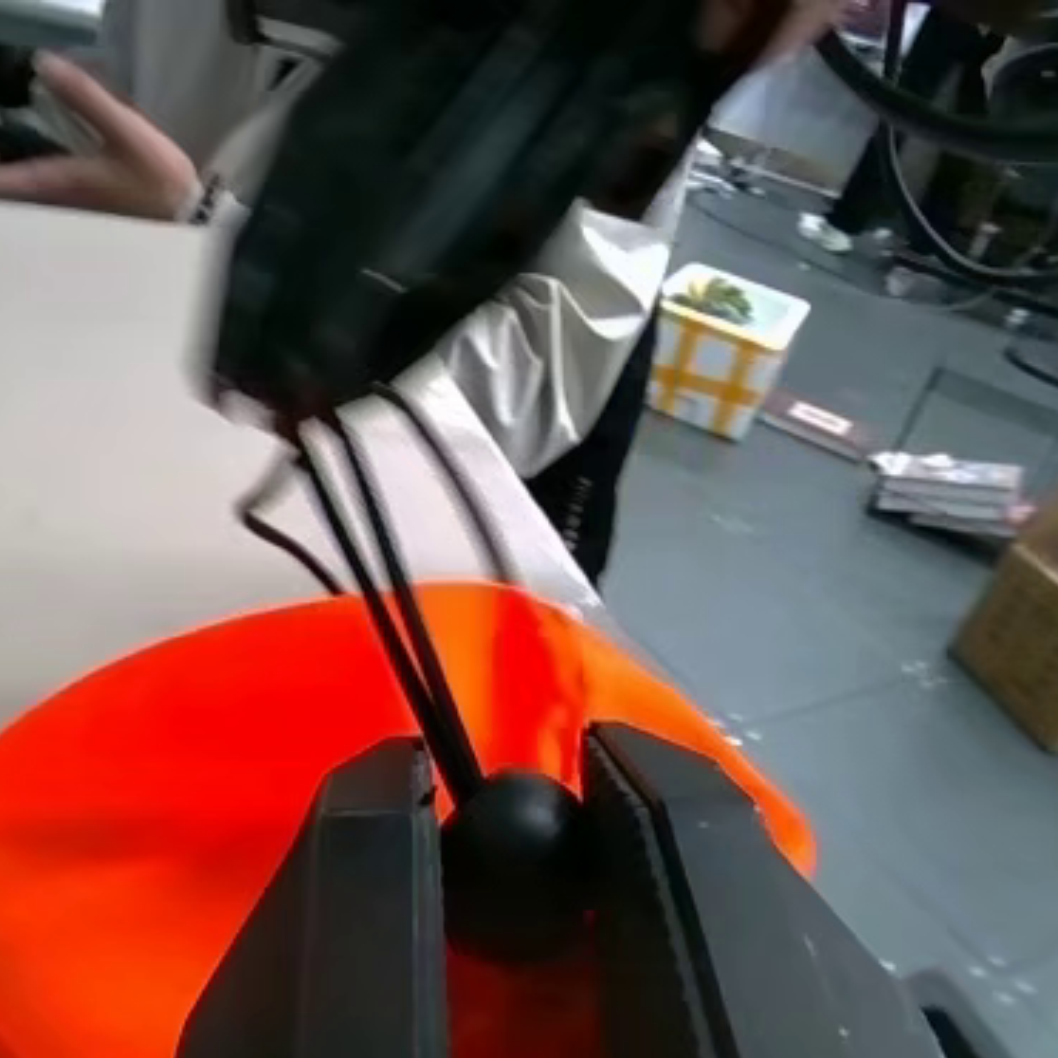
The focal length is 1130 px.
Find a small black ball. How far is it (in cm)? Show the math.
Location: (510, 846)
Opposite edges: (516, 772), (516, 959)
Span in the image = 959 - 772 = 187 px
Physical span ≈ 1.6 cm
Distance = focal length × physical span / span in the image = 1130 × 1.6 / 187 = 9.7 cm
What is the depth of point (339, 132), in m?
0.12
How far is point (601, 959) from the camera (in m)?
0.09
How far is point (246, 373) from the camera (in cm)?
11.4
